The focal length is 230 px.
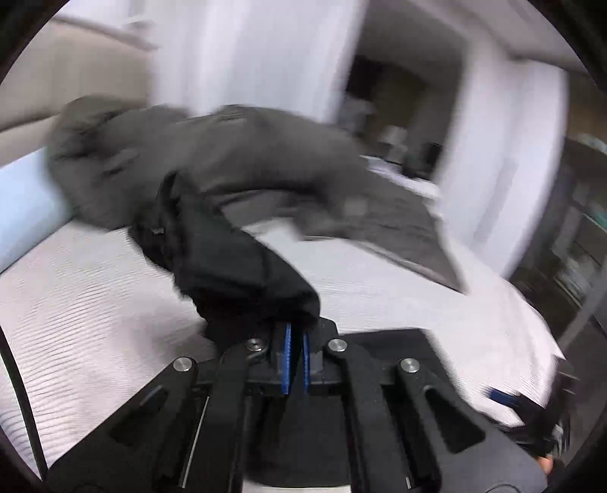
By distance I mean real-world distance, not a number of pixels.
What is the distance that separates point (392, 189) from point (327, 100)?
0.915 m

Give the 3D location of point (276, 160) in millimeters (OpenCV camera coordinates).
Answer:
(-65, -254, 698)

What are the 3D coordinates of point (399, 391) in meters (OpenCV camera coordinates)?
(0.035, 0.051, 0.062)

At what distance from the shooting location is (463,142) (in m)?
1.609

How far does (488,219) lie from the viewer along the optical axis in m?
1.780

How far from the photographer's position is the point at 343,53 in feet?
4.056

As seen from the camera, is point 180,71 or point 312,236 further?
point 180,71

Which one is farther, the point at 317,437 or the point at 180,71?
the point at 180,71

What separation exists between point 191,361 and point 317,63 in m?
1.801

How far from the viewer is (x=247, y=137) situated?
0.622 meters

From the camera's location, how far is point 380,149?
267.8 centimetres

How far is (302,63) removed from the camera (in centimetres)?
130.4

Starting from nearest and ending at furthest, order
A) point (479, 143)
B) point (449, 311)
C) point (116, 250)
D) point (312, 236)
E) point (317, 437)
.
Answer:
point (317, 437)
point (116, 250)
point (449, 311)
point (312, 236)
point (479, 143)

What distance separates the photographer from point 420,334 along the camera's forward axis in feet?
1.273

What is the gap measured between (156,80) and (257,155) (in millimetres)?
1410

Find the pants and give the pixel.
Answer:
[228, 261]

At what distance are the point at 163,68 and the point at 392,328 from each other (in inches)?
77.43

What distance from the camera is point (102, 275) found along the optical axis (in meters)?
0.325
